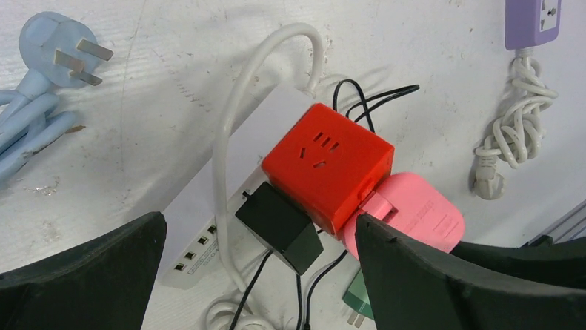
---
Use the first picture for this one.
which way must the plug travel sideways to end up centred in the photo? left
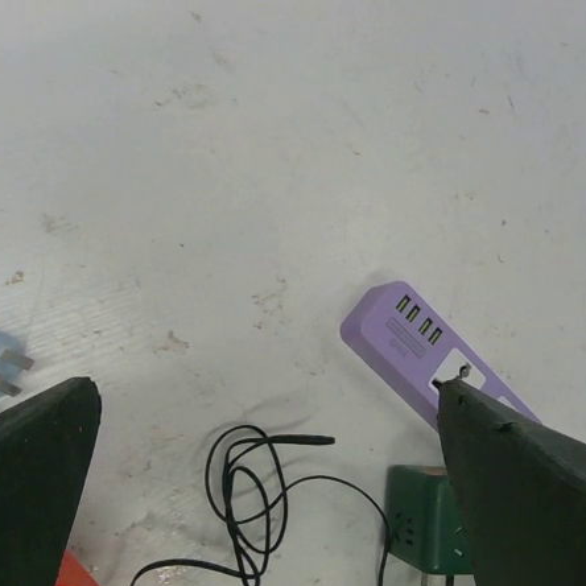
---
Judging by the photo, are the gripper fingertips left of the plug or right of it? left
